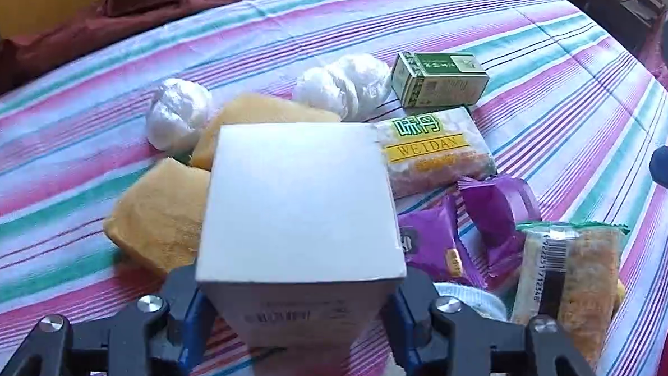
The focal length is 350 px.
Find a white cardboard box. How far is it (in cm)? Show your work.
Pixel: (300, 203)
Endpoints: (201, 235), (399, 235)
Span in pixels = 399 − 201 = 198 px
Physical span ≈ 5.0 cm
Distance from the camera = focal length × physical span / span in pixels = 350 × 5.0 / 198 = 8.8 cm
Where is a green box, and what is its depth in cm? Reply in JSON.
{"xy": [440, 78], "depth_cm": 23.0}
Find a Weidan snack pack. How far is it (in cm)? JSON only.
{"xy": [434, 153], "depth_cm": 19.6}
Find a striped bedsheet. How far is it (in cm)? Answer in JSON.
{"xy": [558, 46], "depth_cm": 33.5}
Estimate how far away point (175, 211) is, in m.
0.155
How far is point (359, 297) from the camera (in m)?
0.083
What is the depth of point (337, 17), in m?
0.322
